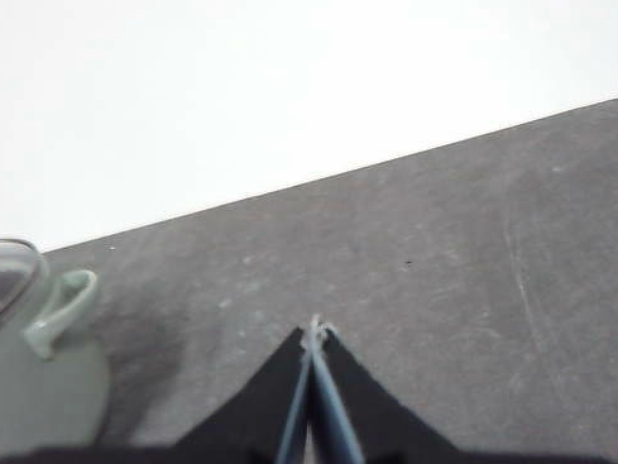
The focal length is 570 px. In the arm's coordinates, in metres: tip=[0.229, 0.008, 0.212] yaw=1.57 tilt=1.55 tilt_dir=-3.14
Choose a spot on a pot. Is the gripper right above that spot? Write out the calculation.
Pot: pixel (10, 371)
Going straight down, the gripper lands: below the image
Gap right in the image ≈ -0.215 m
Gap up in the image ≈ 0.186 m
Image right, in the arm's axes = (cos(yaw), sin(yaw)) = (cos(1.57), sin(1.57)) = (0.001, 1.000)
Image up, in the arm's axes = (-sin(yaw), cos(yaw)) = (-1.000, 0.001)
Move = gap right · image right + gap up · image up = -0.215 · (0.001, 1.000) + 0.186 · (-1.000, 0.001) = (-0.186, -0.215) m
Goal = tip + move = (0.229, 0.008) + (-0.186, -0.215) = (0.043, -0.207) m
Distance to move = √((-0.186)² + (-0.215)²) = 0.284 m
Lined up (within 0.02 m)? 0.284 ≥ 0.02, so no
